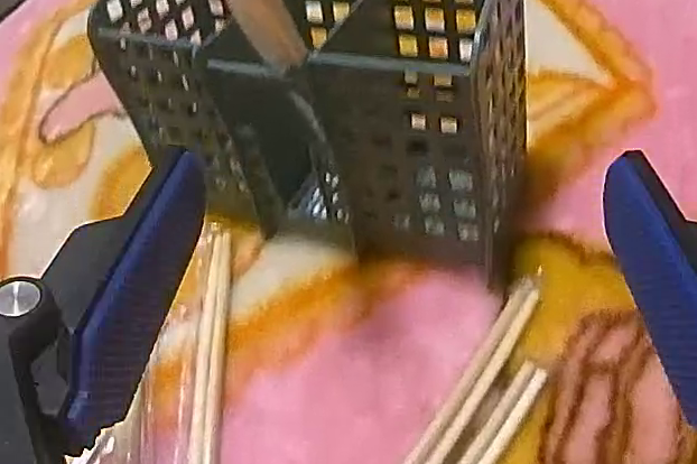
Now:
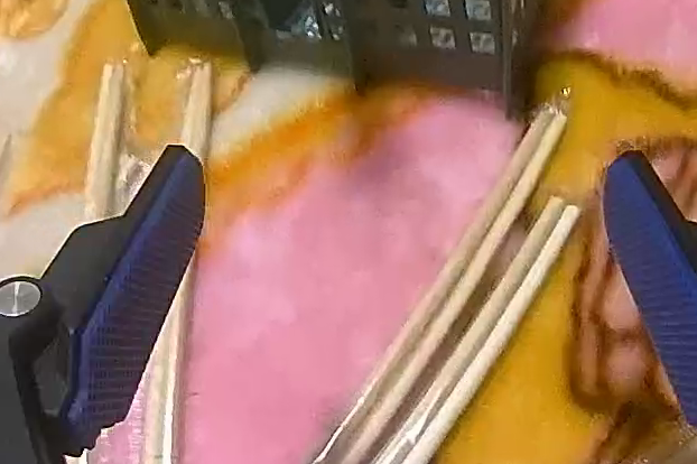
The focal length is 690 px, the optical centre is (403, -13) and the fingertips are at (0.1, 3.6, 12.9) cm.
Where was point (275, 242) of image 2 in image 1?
[288, 394]
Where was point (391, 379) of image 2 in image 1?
out of view
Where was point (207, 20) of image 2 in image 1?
[226, 194]
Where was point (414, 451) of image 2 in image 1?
out of view
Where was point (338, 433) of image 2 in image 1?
out of view
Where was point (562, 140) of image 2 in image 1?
[535, 313]
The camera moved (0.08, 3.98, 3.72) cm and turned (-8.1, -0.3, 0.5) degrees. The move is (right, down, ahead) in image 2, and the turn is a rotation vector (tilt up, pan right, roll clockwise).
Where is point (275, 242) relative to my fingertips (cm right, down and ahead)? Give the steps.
Same point in image 1: (288, 394)
Lens distortion: too large to triangulate
Depth: about 21.1 cm
Right of the camera: about -4.2 cm
Down from the camera: about 8.3 cm
Offset = (right, down, depth) - fingertips = (-4.2, 8.3, 21.1) - (0.1, 3.6, 12.9) = (-4.3, 4.7, 8.2) cm
Would the fingertips close on that exact spot? no
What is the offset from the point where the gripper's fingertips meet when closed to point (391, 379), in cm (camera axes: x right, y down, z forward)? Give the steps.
Same point in image 1: out of view, so can't triangulate
Depth: about 16.1 cm
Right of the camera: about -0.3 cm
Down from the camera: about 10.4 cm
Offset = (right, down, depth) - fingertips = (-0.3, 10.4, 16.1) - (0.1, 3.6, 12.9) = (-0.4, 6.8, 3.2) cm
Would the fingertips close on that exact spot? no
